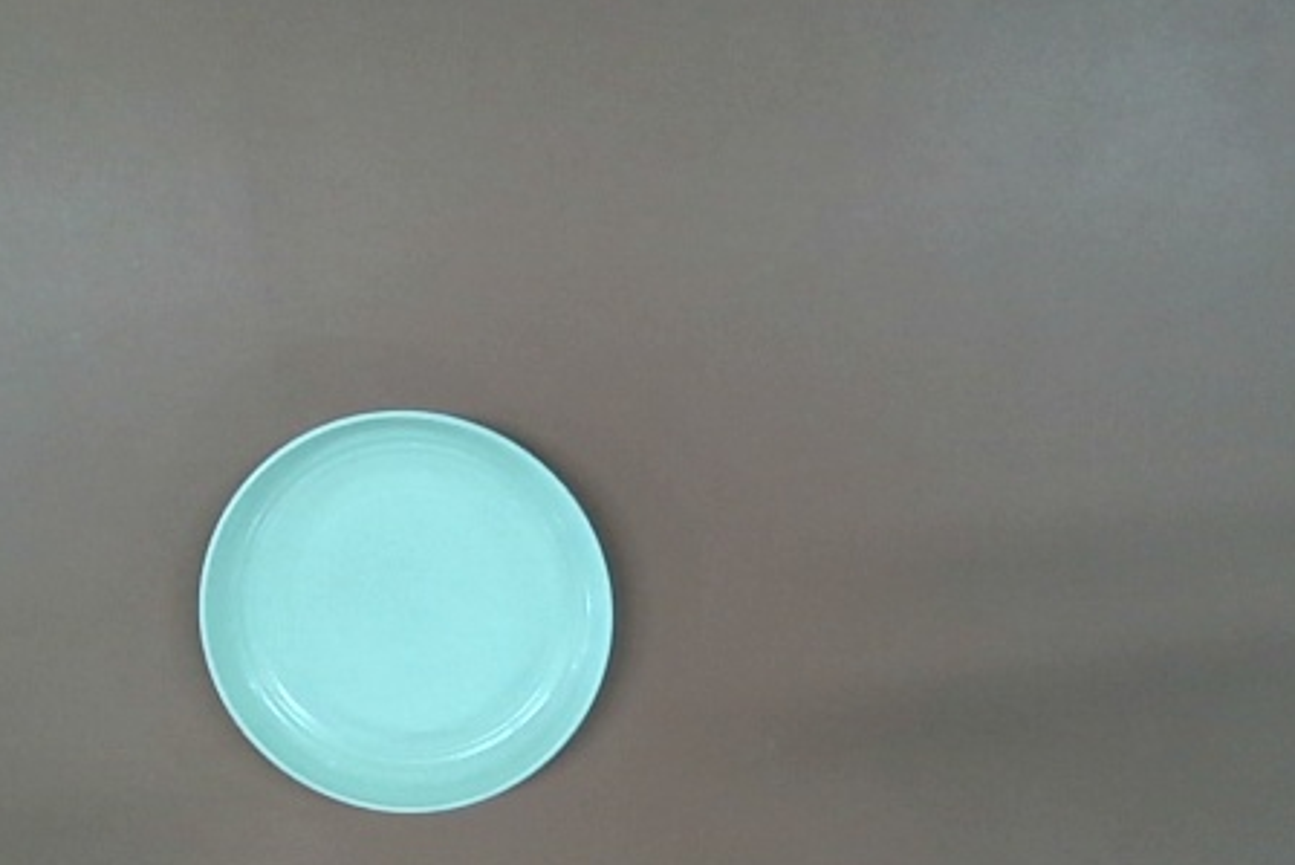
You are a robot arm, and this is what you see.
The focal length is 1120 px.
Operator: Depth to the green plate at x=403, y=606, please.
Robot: approx. 55.8 centimetres
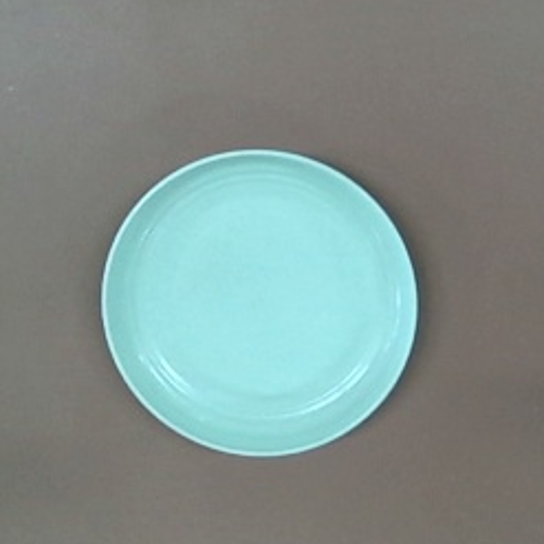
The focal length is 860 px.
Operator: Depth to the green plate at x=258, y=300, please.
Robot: approx. 55.7 centimetres
